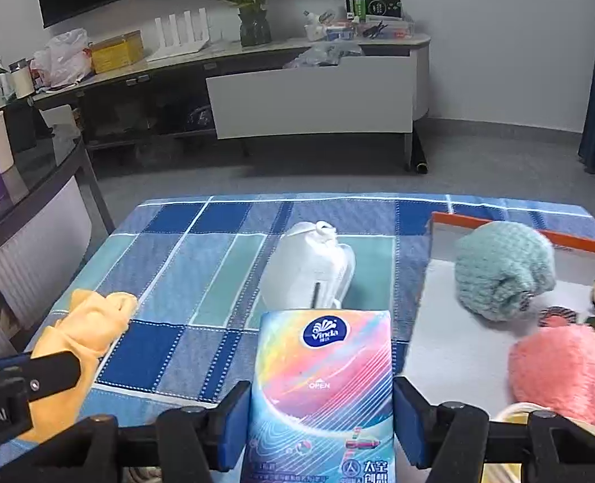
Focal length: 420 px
depth check: point (421,137) vs the rainbow tissue pack located at (322,395), which is farther
=> point (421,137)
From this vantage point, how far off is point (58,67), in centimetres? Just the number.
=> 134.0
Out of the white mask located at (308,268) and the checked desk located at (203,255), which is closer in?
=> white mask
